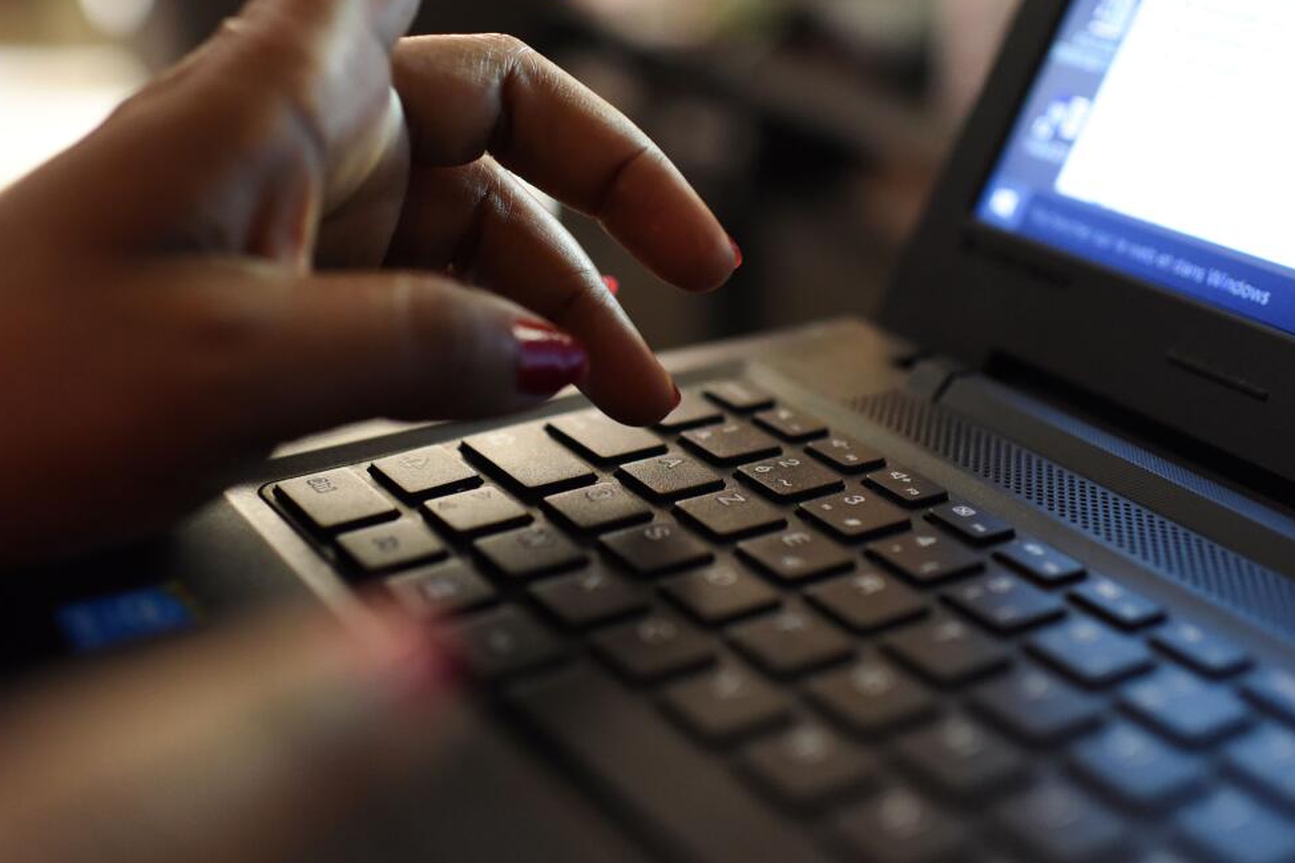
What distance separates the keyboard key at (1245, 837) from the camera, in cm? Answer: around 24.9 cm
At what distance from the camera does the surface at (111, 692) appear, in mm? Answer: around 270 mm
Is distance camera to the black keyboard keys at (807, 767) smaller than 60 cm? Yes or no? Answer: yes
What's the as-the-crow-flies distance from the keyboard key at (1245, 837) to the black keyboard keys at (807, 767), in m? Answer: around 0.051 m
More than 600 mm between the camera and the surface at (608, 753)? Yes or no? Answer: no
